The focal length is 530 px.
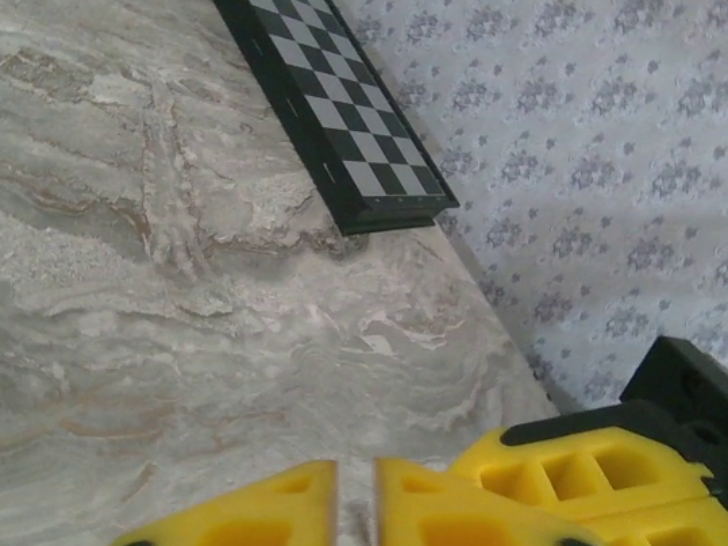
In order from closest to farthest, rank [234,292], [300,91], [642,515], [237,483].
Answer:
[642,515]
[237,483]
[234,292]
[300,91]

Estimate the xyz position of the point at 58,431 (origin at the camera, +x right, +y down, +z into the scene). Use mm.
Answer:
(-151, 78, 253)

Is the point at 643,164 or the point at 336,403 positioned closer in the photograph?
the point at 336,403

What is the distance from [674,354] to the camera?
5.54 inches

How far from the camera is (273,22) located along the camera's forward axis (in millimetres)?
556

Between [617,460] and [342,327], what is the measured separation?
0.335 metres

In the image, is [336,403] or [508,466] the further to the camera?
[336,403]

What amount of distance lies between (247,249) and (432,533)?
362 mm

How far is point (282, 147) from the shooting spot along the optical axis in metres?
0.518

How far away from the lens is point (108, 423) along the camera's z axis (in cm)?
27.1

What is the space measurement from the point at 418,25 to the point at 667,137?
0.346 meters

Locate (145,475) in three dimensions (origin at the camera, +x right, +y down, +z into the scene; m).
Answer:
(-0.115, 0.106, 0.270)

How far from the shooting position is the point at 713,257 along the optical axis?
0.583 m

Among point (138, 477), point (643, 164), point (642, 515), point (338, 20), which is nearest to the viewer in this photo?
point (642, 515)

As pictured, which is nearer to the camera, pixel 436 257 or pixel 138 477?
pixel 138 477

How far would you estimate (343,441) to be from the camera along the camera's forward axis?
37.5 centimetres

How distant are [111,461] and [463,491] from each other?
0.245 metres

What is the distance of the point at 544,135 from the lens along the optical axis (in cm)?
65.8

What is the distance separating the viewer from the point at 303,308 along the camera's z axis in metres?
0.419

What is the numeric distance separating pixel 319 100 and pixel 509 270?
0.342m

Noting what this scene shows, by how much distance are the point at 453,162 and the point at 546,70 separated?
0.158 meters

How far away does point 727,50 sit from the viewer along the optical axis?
0.549 m

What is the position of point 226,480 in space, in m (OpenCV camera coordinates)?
(-0.080, 0.120, 0.300)
